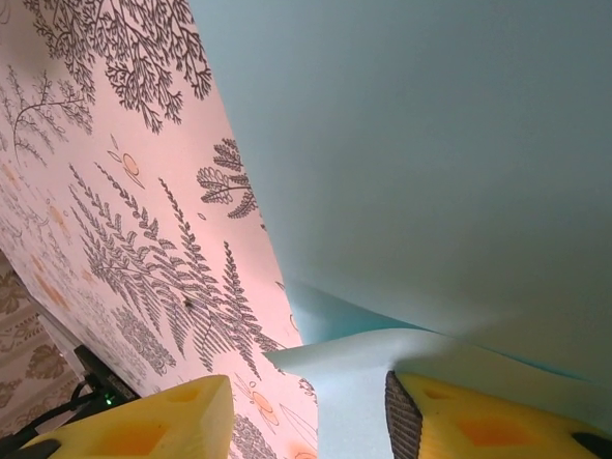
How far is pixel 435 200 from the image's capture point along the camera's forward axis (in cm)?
6.2

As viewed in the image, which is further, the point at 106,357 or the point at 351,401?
the point at 106,357

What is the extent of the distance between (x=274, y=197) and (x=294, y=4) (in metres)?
0.038

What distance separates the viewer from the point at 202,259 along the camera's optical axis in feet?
0.417

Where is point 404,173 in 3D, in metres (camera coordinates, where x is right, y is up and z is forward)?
(0.015, 0.009, 0.063)

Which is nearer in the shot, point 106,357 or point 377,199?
point 377,199

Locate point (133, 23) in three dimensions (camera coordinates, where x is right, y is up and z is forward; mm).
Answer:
(-38, 46, 90)

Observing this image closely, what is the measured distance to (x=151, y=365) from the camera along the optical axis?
10.08 inches

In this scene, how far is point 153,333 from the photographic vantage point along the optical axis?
8.32 inches

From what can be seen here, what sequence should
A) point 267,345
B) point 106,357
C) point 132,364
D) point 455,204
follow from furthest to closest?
point 106,357, point 132,364, point 267,345, point 455,204

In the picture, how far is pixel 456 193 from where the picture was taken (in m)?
0.059

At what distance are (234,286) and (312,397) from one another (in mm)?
43

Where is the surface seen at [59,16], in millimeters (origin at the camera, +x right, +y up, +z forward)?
(-67, 58, 110)

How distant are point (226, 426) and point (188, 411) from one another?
0.018 meters

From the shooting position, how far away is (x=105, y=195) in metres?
0.156

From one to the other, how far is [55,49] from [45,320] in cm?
56.8

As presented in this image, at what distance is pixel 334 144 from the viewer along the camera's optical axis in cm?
6.9

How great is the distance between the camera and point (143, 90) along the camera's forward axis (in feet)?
0.331

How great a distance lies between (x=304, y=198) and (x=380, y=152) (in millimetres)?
22

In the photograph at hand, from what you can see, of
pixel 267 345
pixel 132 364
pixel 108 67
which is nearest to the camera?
pixel 108 67

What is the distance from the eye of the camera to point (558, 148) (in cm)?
4.7

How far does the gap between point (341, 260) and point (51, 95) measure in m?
0.125

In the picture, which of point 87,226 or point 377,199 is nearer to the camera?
point 377,199
